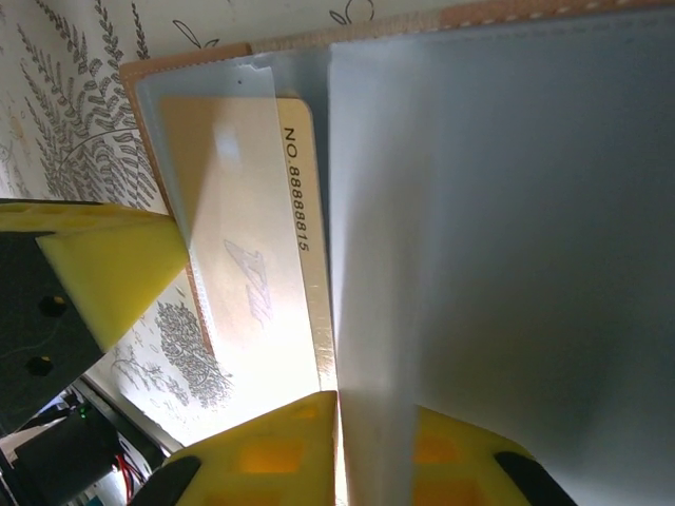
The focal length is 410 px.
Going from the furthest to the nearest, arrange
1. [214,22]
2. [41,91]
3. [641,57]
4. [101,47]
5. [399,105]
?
[41,91]
[101,47]
[214,22]
[399,105]
[641,57]

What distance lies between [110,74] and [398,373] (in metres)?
0.13

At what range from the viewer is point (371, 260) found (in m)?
0.08

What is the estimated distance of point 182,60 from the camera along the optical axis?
0.11m

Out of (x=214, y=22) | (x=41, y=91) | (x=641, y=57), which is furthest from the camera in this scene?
(x=41, y=91)

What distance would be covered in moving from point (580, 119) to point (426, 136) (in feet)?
0.07

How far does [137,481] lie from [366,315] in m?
0.37

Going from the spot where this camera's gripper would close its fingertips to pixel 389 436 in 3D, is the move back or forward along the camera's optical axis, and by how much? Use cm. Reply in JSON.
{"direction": "back", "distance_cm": 2.1}

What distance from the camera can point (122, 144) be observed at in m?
0.15

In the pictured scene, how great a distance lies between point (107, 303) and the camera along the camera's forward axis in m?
0.11

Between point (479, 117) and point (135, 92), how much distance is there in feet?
0.34

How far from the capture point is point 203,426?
217 millimetres

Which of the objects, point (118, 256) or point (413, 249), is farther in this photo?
point (118, 256)

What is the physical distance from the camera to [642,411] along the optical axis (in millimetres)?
67

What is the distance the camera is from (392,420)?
7.6cm

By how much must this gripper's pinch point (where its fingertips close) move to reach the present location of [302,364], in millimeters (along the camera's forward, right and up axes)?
(23, -12, 4)

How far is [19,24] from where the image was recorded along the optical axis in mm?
166

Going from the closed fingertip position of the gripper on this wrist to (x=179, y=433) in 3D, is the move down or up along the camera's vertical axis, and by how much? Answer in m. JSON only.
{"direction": "down", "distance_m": 0.075}

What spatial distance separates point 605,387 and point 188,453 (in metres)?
0.07

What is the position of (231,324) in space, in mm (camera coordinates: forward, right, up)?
(134, -35, -23)

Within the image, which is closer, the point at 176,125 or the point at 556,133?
the point at 556,133

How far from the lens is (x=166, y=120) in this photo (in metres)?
0.11

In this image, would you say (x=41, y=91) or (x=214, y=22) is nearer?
(x=214, y=22)

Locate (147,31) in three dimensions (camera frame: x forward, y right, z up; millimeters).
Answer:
(113, -54, 61)

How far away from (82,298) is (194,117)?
0.06 meters

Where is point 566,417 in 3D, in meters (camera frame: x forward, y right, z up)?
(0.076, 0.042, -0.031)

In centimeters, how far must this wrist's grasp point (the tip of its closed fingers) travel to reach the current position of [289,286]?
3.2
